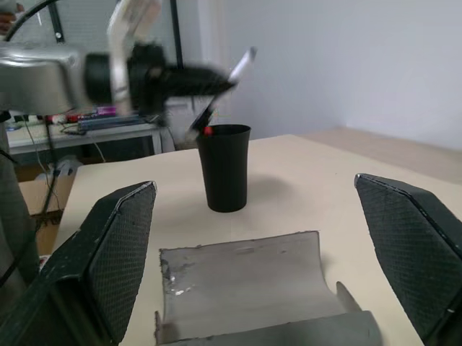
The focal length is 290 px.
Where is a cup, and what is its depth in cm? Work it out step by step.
Pixel: (229, 190)
Opposite edges: (202, 168), (247, 168)
Size in pixels = 247 - 202 = 45 px
Real size: about 6.3 cm
Depth = focal length * real size / size in pixels = 290 * 6.3 / 45 = 40.6 cm
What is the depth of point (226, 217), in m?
0.396
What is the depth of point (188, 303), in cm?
24.2
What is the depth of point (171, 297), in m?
0.246
